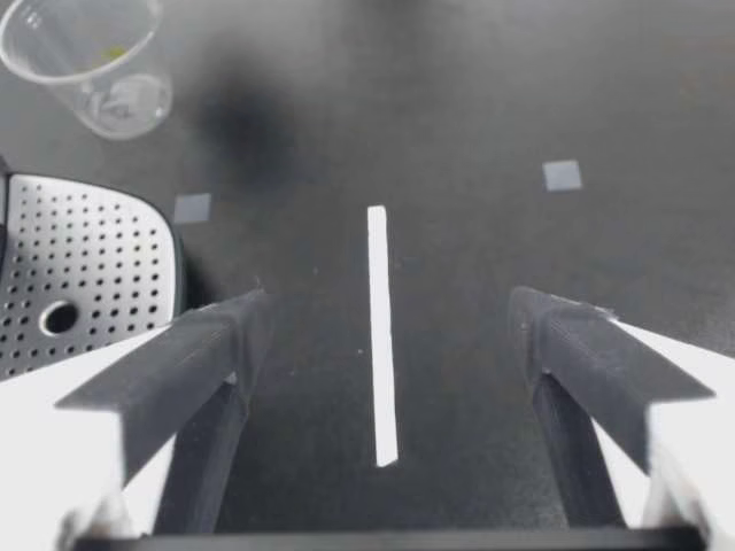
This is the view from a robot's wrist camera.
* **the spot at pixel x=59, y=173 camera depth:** 43.6 cm.
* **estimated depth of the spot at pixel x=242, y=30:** 47.7 cm.
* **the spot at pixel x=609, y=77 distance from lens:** 43.4 cm.
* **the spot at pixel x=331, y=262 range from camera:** 39.2 cm.
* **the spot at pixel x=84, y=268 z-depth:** 37.8 cm.
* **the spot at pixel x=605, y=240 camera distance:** 38.4 cm.
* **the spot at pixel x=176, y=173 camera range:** 42.8 cm.
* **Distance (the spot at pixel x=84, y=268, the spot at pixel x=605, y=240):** 27.1 cm.
